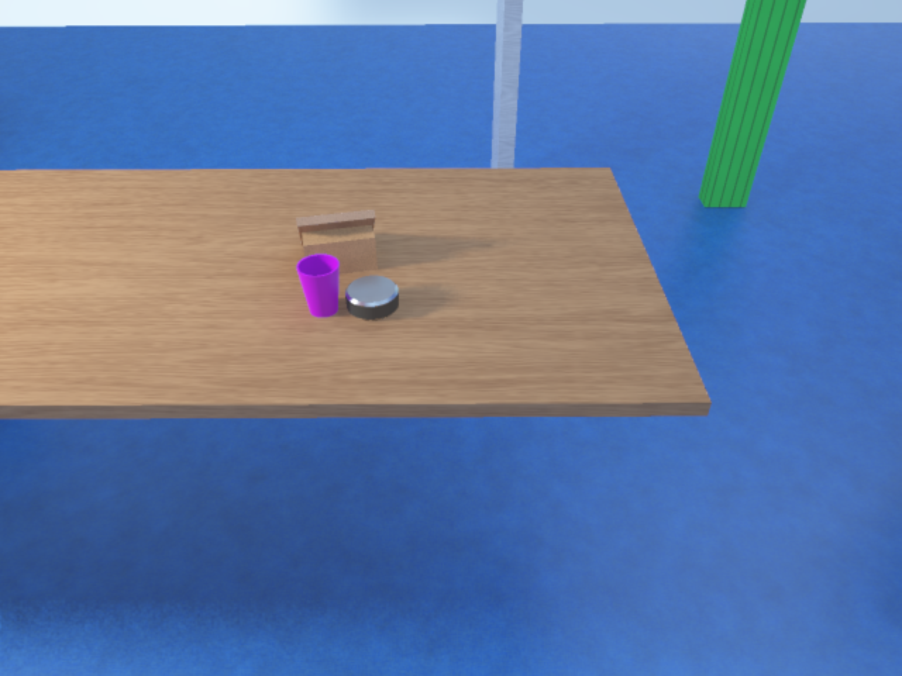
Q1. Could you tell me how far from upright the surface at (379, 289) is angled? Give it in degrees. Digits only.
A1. 90

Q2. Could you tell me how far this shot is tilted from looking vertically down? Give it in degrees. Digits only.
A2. 51

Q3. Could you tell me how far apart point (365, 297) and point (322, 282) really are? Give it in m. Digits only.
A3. 0.074

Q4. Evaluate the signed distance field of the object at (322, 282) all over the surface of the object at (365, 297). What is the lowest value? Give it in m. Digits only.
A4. 0.010

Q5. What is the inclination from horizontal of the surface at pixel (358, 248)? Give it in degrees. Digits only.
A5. 90

